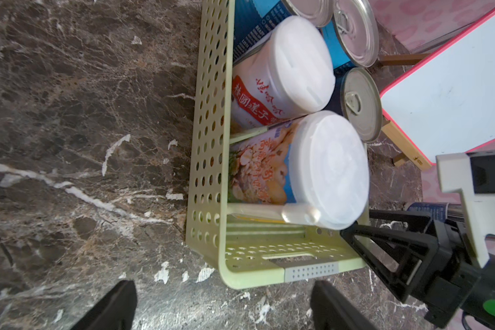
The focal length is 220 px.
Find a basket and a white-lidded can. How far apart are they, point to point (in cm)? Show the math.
Basket: at (212, 237), depth: about 15.8 cm
White-lidded can: at (301, 163), depth: about 11.6 cm
Gap across the image: about 6.9 cm
Depth gap = 15.8 - 11.6 = 4.2 cm
Distance = sqrt(gap across the image^2 + depth gap^2) = sqrt(6.9^2 + 4.2^2) = 8.1 cm
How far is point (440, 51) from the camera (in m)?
0.303
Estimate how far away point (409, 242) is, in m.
0.208
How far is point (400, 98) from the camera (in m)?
0.351
